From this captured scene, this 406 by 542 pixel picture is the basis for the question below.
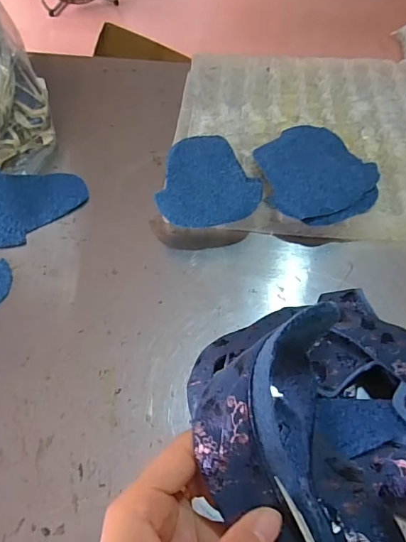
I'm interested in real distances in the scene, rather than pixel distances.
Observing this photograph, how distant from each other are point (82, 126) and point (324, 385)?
55.0 cm

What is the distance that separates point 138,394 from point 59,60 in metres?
0.705

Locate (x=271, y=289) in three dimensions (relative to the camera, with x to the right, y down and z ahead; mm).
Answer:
(79, 21, 490)

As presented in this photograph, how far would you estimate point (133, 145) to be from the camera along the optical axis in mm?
663

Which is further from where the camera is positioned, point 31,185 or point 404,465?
point 31,185

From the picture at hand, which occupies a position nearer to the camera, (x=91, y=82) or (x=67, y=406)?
(x=67, y=406)

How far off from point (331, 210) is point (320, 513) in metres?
0.375

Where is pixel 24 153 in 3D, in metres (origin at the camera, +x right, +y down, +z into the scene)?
(-0.273, -0.180, 0.641)

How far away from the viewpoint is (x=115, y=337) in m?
0.461

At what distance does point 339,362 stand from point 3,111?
1.763ft

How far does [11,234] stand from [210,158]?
0.920ft

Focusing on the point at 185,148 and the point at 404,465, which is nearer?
the point at 404,465

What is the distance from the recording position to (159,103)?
717 millimetres

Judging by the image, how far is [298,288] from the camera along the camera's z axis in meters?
0.489

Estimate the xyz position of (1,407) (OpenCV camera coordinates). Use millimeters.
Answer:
(-201, 136, 417)

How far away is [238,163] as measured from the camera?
1.870ft

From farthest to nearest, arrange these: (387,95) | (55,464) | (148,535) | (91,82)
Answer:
(91,82)
(387,95)
(55,464)
(148,535)

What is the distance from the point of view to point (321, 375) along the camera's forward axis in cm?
41.4

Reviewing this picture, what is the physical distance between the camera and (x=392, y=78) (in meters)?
0.717

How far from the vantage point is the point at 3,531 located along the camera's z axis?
35.5cm

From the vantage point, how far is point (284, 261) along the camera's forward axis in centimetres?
51.2

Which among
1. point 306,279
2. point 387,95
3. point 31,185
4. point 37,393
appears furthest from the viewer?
point 387,95

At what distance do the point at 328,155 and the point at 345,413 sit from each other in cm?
34.5
